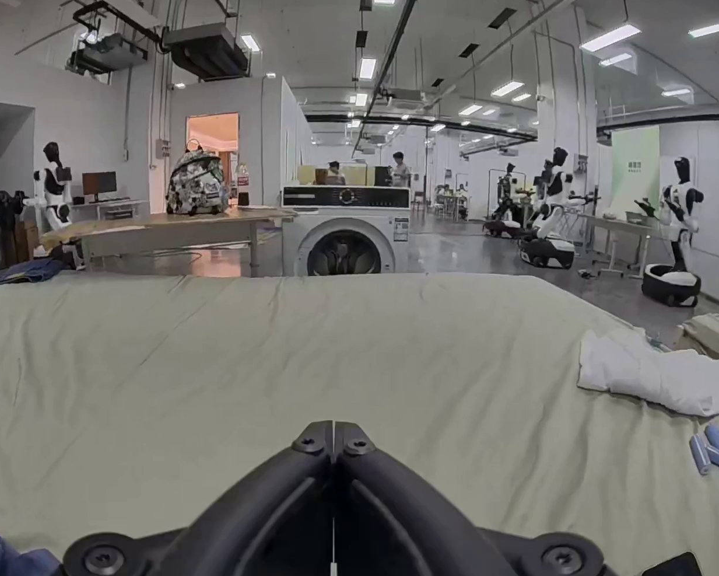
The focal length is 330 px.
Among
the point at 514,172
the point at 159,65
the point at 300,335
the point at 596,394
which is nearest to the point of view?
the point at 596,394

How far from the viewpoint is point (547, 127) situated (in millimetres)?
5516

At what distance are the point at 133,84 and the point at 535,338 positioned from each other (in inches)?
282.96

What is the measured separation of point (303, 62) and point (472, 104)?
4.442 meters

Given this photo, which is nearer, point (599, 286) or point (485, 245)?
point (599, 286)

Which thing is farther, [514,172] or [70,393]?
[514,172]

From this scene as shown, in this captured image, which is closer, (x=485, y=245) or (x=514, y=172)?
(x=485, y=245)

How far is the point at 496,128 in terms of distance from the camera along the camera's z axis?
6.993 metres

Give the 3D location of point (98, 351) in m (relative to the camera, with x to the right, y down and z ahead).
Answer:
(-0.461, 0.117, 0.462)

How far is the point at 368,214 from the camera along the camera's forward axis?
1.468 m

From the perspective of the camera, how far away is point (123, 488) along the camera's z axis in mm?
236

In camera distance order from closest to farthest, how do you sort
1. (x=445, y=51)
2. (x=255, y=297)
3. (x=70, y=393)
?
(x=70, y=393) → (x=255, y=297) → (x=445, y=51)

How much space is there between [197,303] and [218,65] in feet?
19.588

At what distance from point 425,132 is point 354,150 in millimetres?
1759

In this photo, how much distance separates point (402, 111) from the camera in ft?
24.462

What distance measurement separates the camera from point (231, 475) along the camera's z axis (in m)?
0.286

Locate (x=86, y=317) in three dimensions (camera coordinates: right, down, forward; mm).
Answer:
(-612, 71, 577)

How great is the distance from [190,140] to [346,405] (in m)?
7.118

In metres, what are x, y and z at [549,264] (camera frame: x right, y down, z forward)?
(2.453, -0.292, 3.855)

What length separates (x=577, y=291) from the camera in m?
2.971

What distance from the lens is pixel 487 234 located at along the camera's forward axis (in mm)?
6824

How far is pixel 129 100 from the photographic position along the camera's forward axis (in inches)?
180.13

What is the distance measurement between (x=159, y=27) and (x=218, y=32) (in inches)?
56.11
